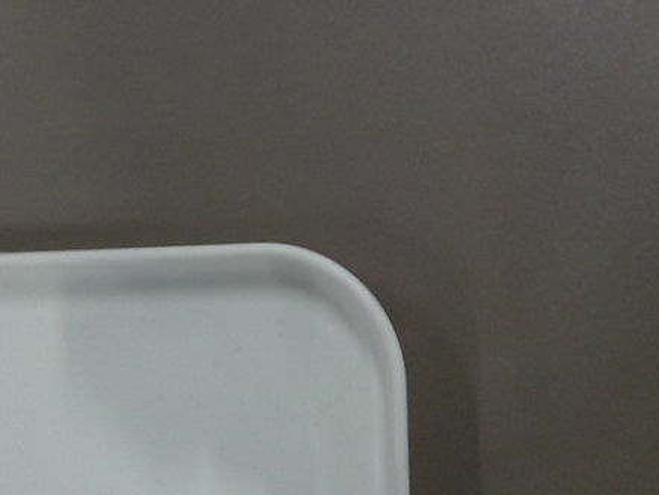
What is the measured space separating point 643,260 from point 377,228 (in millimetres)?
66

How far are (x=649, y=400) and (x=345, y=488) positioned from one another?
0.08 m

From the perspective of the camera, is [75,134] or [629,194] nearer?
[629,194]

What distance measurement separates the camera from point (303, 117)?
18.1 cm

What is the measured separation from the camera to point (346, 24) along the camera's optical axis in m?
0.18

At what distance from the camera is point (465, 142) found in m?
0.17

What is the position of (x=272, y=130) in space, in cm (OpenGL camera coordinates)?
(-1.5, 3.1, -18.2)

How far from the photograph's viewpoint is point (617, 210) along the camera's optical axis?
6.48 inches

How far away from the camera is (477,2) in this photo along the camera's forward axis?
0.17 metres

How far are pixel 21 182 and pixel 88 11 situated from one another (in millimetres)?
51

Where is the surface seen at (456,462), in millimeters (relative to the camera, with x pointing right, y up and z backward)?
(32, -53, -171)

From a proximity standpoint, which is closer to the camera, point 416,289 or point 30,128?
point 416,289

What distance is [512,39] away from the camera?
170 mm

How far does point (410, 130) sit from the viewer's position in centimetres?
17.5

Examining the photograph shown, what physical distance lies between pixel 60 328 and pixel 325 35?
0.342 feet

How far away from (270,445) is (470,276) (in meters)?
0.07

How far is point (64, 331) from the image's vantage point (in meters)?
0.19

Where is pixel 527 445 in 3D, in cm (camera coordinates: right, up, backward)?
(4.8, -4.8, -16.9)

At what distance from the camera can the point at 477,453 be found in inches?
6.72

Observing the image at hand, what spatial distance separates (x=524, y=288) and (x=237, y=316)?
0.07 m
